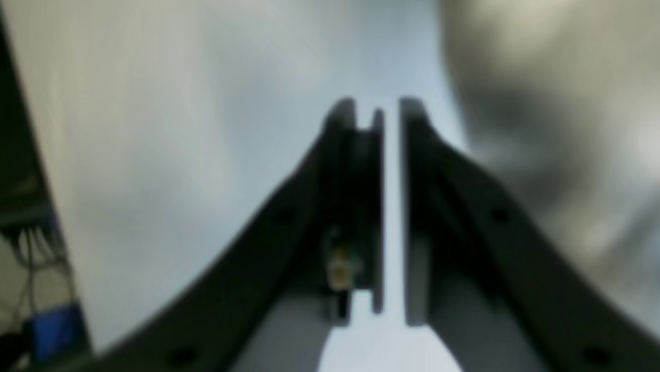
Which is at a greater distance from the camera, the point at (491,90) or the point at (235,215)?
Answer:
The point at (235,215)
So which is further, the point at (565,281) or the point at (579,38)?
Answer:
The point at (579,38)
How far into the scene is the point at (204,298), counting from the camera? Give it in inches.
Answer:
2.8 in
